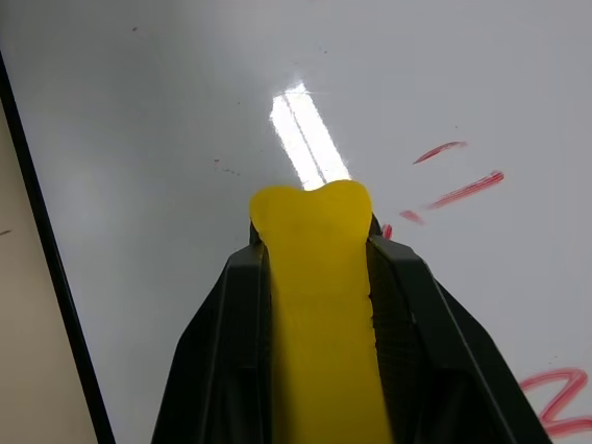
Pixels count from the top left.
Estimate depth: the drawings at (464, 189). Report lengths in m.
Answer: approx. 0.127m
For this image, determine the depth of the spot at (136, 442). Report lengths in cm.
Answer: approx. 11.3cm
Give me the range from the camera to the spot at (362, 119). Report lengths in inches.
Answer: approx. 5.3in
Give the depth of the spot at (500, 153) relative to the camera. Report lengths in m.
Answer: approx. 0.128m
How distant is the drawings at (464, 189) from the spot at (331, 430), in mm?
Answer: approx. 82mm
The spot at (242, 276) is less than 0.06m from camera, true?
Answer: no
